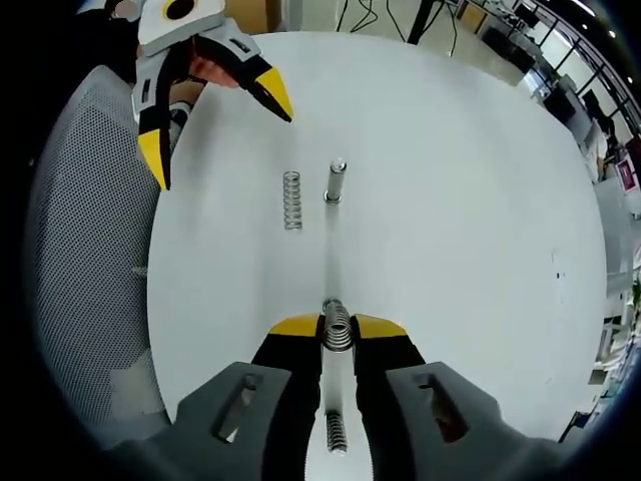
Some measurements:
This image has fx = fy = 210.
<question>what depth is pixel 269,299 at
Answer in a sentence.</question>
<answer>From where the picture was taken, pixel 269,299 is about 0.17 m away.</answer>
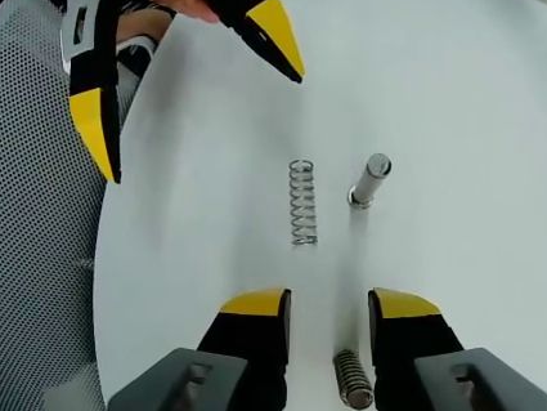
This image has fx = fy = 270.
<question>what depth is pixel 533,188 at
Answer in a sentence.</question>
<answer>From where the picture was taken, pixel 533,188 is about 0.16 m away.</answer>
